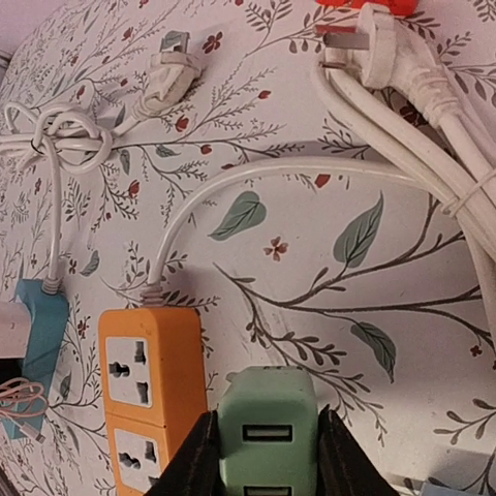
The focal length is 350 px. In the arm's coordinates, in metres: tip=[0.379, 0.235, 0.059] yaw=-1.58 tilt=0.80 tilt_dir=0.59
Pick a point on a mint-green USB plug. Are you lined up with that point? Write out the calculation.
Mint-green USB plug: pixel (266, 426)
Spot straight below the gripper: (268, 426)
Gap right in the image ≈ 0.007 m
Gap up in the image ≈ 0.005 m
Image right, in the arm's axes = (cos(yaw), sin(yaw)) = (cos(-1.58), sin(-1.58)) = (-0.009, -1.000)
Image up, in the arm's axes = (-sin(yaw), cos(yaw)) = (1.000, -0.009)
Move = gap right × image right + gap up × image up = 0.007 × (-0.009, -1.000) + 0.005 × (1.000, -0.009) = (0.005, -0.007) m
New position = tip + move = (0.379, 0.235) + (0.005, -0.007) = (0.384, 0.228) m
Length of the move = √(0.005² + (-0.007)²) = 0.009 m
Lined up (within 0.02 m)? 0.009 < 0.02, so yes
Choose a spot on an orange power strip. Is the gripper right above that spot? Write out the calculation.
Orange power strip: pixel (147, 384)
Spot straight below the gripper: (268, 426)
Gap right in the image ≈ -0.080 m
Gap up in the image ≈ -0.002 m
Image right, in the arm's axes = (cos(yaw), sin(yaw)) = (cos(-1.58), sin(-1.58)) = (-0.009, -1.000)
Image up, in the arm's axes = (-sin(yaw), cos(yaw)) = (1.000, -0.009)
Move = gap right × image right + gap up × image up = -0.080 × (-0.009, -1.000) + (-0.002) × (1.000, -0.009) = (-0.001, 0.080) m
New position = tip + move = (0.379, 0.235) + (-0.001, 0.080) = (0.378, 0.315) m
Length of the move = √((-0.001)² + 0.080²) = 0.080 m
Lined up (within 0.02 m)? 0.080 ≥ 0.02, so no
